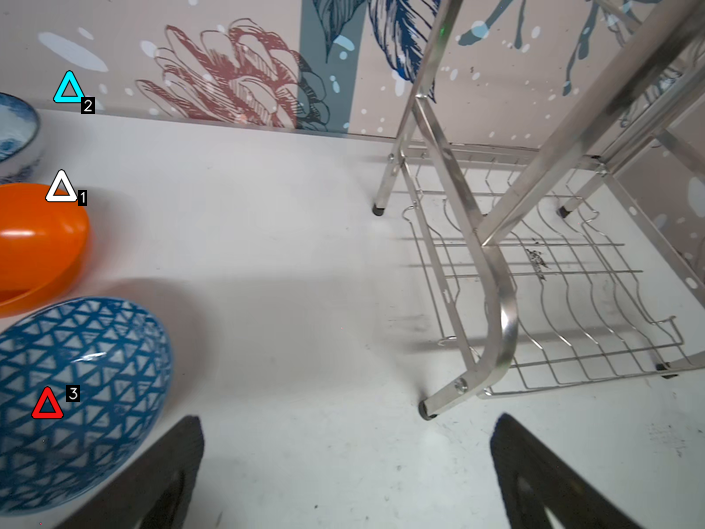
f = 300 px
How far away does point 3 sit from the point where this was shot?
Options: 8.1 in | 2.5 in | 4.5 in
8.1 in
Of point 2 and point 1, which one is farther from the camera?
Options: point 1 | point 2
point 2
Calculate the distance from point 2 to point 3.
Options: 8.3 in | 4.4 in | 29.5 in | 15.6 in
15.6 in
